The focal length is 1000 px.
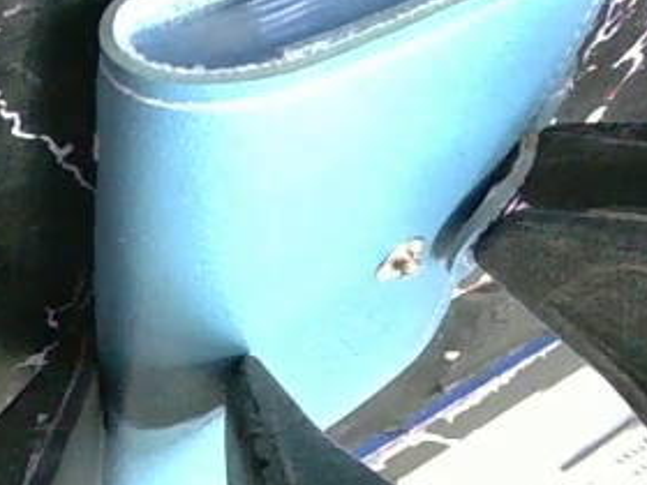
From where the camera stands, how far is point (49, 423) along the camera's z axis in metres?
0.105

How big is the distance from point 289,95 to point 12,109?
29 millimetres

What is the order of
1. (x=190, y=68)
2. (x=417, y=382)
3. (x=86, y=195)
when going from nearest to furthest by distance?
(x=190, y=68) < (x=86, y=195) < (x=417, y=382)

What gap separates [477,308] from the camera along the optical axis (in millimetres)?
286

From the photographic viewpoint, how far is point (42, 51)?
9.7 centimetres

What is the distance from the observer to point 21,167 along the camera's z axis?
0.107 m

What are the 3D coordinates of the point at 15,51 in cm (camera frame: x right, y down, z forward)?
(-3.0, -1.9, 9.4)

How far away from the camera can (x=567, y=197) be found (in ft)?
0.544

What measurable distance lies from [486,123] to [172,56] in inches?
2.20

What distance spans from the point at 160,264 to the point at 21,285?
2.1cm

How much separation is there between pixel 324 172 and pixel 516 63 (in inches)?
1.30

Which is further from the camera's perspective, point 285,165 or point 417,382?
point 417,382

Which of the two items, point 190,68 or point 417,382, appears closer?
point 190,68

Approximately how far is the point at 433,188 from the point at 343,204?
21mm

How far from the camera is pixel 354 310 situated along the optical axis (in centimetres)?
15.7

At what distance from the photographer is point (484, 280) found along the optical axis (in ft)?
0.875

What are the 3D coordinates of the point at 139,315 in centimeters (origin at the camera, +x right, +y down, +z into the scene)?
(-2.3, 0.9, 12.4)

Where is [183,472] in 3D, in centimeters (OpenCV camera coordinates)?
(-2.3, 3.7, 16.1)

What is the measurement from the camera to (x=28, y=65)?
0.318 feet

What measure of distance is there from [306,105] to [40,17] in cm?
2.9

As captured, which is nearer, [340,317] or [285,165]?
[285,165]

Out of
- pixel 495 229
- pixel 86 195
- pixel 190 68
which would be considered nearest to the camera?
pixel 190 68

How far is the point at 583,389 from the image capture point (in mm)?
510
